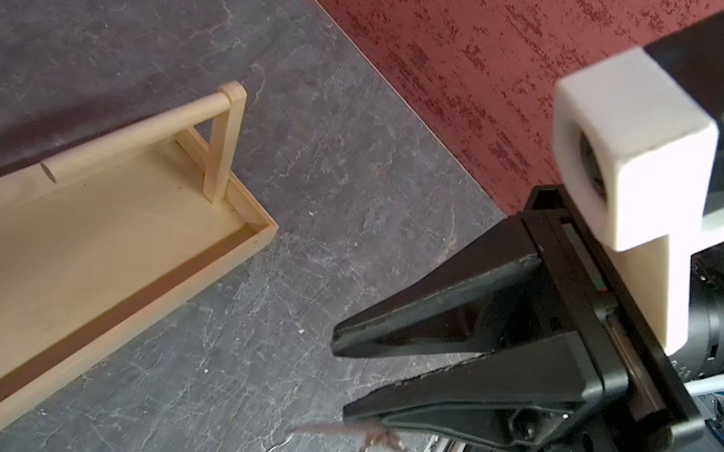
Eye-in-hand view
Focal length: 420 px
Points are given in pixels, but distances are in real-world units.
> Measure the straight-line distance from the point at [344, 301] to the point at [145, 428]. No need to be exact.
216 mm.
> What's the camera depth reading for the point at [160, 173]? No need to be exact.
481 mm.
> What's the z-distance of the point at [660, 103] from the camera? No need to be exact.
84 mm.
> Distance of the point at [276, 290] from the lens? No need to be exact.
472 mm.
> I'd like to know the distance between the point at [160, 173] and the point at [276, 290]. No need to be exact.
162 mm.
> Could you work out the distance between the point at [660, 103] and the point at [158, 333]? No need to be exact.
426 mm.
> Depth reading at the point at [344, 301]? No need to be exact.
498 mm.
